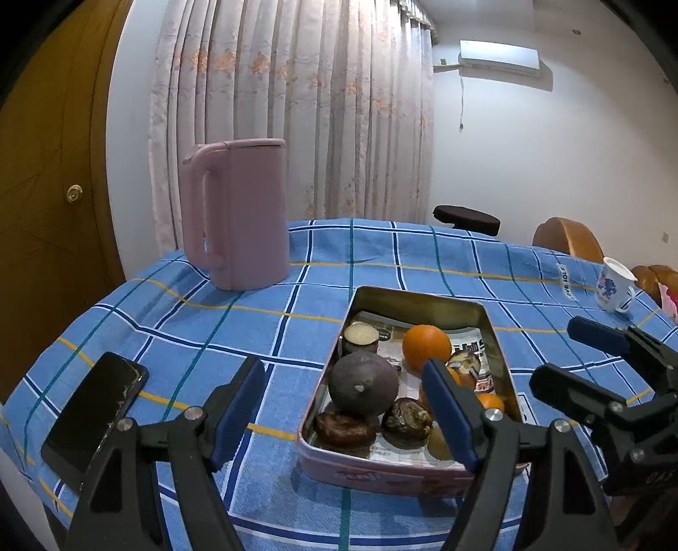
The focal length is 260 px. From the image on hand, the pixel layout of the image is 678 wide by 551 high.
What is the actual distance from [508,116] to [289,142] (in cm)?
220.3

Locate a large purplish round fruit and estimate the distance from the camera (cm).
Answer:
(363, 384), 16.7 cm

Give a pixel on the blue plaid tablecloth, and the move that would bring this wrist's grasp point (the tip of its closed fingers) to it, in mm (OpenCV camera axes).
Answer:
(178, 322), offset (-199, 3, 142)

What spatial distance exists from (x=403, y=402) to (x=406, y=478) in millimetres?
67

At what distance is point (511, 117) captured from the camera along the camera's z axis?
168.3cm

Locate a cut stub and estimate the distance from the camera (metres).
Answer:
[360, 338], 0.232 metres

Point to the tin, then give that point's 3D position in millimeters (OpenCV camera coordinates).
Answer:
(496, 357), at (142, 59, 203)

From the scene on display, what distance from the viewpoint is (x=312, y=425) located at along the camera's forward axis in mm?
158

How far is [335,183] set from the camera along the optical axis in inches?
54.86

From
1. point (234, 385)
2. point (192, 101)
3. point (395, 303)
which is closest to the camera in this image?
point (234, 385)

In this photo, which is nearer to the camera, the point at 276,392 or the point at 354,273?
the point at 276,392

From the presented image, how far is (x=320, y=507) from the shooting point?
0.12 metres

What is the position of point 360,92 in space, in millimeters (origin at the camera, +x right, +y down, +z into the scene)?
(116, -1196, 1219)

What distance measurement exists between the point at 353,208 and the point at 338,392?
4.650 ft

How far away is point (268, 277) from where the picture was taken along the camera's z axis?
37.4cm

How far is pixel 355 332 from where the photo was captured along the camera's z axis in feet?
0.78

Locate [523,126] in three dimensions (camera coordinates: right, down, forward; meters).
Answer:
(1.751, -1.596, 1.661)

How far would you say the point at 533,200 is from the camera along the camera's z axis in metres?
1.93

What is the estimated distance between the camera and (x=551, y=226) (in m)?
1.33

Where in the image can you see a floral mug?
[615, 290]

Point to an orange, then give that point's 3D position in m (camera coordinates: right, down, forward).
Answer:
(426, 348), at (0.075, 0.049, 0.217)

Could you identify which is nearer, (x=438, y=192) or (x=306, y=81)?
(x=306, y=81)

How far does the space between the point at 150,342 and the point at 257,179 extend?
0.796 feet
